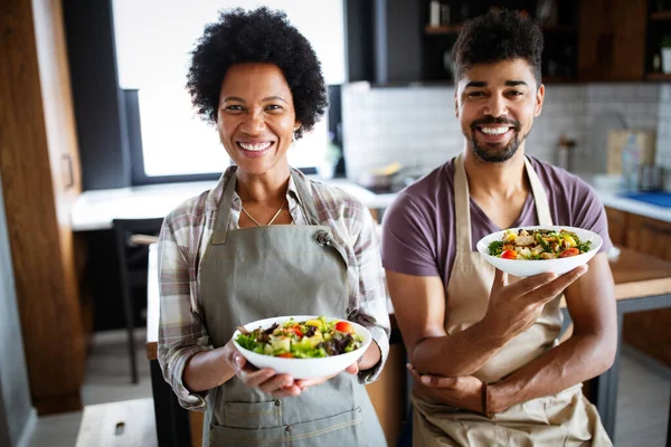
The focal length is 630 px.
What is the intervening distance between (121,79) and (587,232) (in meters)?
3.40

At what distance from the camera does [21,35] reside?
294cm

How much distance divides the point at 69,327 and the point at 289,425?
2.31 metres

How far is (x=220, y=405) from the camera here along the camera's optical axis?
1.33m

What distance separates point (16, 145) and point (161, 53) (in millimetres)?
1331

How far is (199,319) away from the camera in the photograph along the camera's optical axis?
52.7 inches

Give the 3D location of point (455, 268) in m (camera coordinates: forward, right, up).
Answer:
(1.66, 0.32, -0.12)

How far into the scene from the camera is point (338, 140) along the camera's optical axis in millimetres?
4684

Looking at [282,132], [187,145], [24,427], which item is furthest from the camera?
[187,145]

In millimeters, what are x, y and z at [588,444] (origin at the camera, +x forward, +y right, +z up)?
(1628, 658, -574)

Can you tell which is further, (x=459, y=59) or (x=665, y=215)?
(x=665, y=215)

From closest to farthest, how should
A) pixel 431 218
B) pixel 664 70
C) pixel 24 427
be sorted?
pixel 431 218
pixel 24 427
pixel 664 70

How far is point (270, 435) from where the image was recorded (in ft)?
4.25

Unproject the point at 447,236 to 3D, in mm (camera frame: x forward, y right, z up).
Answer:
(1683, 302, -35)

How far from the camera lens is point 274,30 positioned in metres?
1.33

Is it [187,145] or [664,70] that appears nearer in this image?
[664,70]

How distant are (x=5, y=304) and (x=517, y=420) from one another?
236cm

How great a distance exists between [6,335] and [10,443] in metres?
0.47

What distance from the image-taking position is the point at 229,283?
129cm

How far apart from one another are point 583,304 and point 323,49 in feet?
10.1

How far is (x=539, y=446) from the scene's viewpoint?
5.19ft

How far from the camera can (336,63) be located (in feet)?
14.3

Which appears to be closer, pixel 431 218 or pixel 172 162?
pixel 431 218
